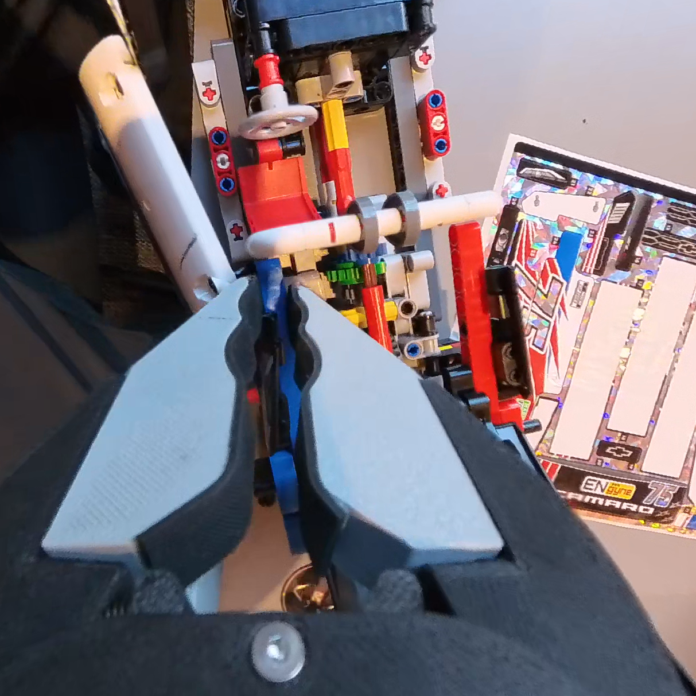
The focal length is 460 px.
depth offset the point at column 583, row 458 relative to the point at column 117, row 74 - 0.12m.
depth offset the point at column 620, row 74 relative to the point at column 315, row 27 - 0.08m.
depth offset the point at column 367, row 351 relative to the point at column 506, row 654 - 0.05m.
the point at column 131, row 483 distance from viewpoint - 0.07m.
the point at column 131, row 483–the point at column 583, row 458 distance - 0.23m.
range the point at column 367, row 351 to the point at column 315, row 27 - 0.10m.
